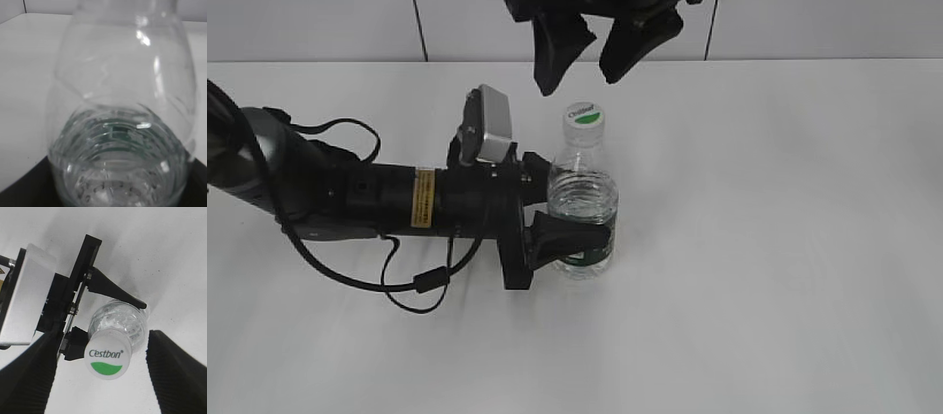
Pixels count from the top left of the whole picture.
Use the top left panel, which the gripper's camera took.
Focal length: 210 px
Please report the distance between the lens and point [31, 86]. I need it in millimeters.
Approximately 319 mm
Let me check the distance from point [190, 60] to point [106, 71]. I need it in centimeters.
Approximately 16.5 cm
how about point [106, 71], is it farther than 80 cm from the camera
No
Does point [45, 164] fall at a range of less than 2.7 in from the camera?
No
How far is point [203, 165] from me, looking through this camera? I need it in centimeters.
Approximately 8.9 cm
